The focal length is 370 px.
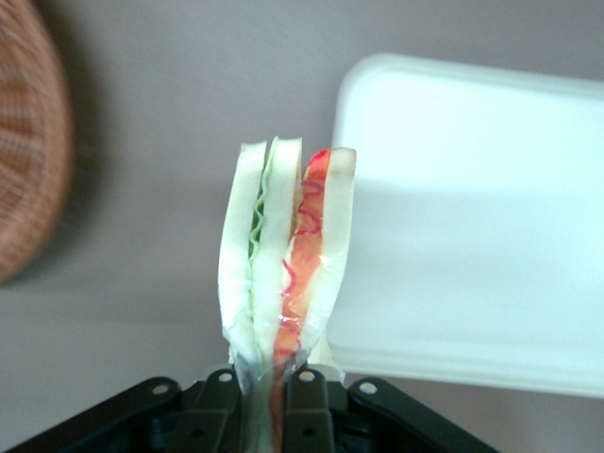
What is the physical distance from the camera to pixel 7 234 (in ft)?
0.918

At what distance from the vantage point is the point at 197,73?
0.909ft

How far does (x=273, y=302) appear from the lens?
0.364 feet

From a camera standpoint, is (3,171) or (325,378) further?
(3,171)

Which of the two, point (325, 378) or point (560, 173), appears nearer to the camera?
point (325, 378)

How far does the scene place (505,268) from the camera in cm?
32.1

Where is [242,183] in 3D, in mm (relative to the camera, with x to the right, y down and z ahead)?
(-21, -16, 121)

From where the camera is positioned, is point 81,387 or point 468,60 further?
point 81,387

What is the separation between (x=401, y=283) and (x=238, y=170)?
0.238 m

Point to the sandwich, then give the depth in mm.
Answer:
(288, 255), 113 mm

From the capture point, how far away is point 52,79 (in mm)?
224

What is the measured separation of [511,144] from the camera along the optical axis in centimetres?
29.1

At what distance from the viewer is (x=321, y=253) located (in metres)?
0.113

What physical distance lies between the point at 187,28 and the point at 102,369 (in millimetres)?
315

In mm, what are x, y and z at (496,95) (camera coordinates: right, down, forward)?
(149, -105, 281)

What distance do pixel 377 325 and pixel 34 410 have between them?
0.351 meters

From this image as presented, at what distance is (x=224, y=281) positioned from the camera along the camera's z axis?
4.48 inches

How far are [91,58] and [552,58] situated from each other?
13.66 inches

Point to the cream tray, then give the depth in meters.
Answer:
[471, 226], 0.310 meters
